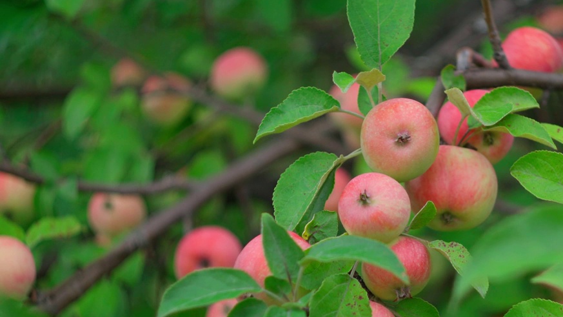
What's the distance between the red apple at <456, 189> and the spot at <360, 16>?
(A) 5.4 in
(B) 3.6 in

(A) 5.4 in

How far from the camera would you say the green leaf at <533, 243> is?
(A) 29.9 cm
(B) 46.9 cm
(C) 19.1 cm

(B) 46.9 cm

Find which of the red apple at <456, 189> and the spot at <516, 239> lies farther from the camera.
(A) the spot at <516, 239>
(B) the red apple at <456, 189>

(B) the red apple at <456, 189>

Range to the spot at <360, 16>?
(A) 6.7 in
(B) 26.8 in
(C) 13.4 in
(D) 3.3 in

(B) 26.8 in

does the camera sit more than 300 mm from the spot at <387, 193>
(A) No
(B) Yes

(B) Yes

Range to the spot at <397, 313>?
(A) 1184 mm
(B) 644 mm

(B) 644 mm

